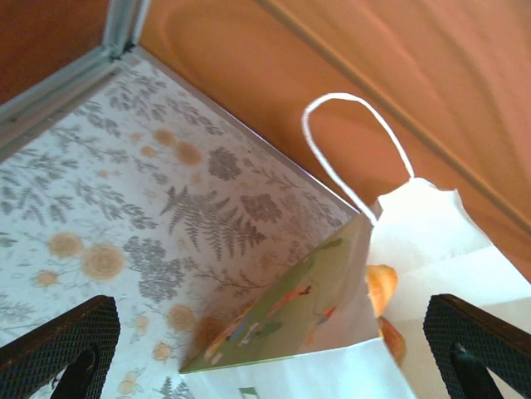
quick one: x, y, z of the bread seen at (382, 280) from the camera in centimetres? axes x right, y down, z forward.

10.3, 7.2, 28.4

